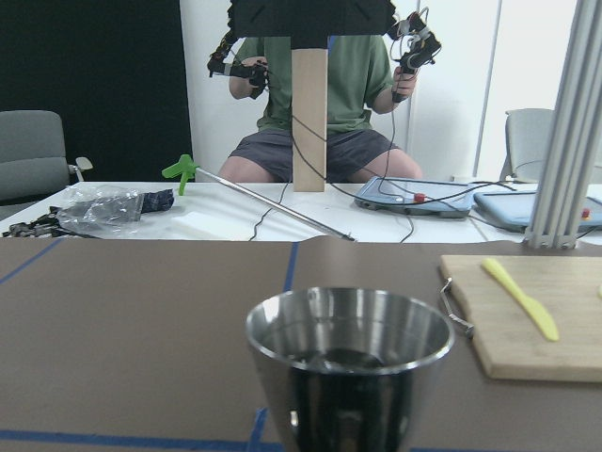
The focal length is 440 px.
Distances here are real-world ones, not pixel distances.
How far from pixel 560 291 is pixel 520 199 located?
669 mm

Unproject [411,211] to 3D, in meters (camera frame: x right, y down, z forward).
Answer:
(0.278, -0.043, 1.106)

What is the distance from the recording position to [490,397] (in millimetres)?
395

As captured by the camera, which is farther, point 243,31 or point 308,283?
point 243,31

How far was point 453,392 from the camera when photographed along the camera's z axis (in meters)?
0.402

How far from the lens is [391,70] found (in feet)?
5.616

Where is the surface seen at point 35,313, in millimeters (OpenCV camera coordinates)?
(-326, 104, 534)

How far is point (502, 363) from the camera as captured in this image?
0.413 meters

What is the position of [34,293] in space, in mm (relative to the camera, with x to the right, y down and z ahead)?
(-354, 86, 578)

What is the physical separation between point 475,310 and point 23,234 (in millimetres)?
864

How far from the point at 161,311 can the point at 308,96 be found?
33.22 inches

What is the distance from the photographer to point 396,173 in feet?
4.766

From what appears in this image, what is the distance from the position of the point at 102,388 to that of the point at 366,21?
3.459 feet

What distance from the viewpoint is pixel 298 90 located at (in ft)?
3.964

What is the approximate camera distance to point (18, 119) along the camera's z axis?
2.181 metres

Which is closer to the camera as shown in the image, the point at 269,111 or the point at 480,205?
the point at 480,205

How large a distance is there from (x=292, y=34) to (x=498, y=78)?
5.586 ft

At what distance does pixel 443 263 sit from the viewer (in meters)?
0.607

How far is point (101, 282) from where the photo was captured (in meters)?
0.602

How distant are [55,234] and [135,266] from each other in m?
0.376

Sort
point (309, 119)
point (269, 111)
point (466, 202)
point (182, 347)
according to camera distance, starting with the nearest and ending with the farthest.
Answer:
point (182, 347)
point (466, 202)
point (309, 119)
point (269, 111)

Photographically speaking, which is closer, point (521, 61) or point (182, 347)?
point (182, 347)

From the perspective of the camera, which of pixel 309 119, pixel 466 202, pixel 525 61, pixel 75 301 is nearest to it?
pixel 75 301
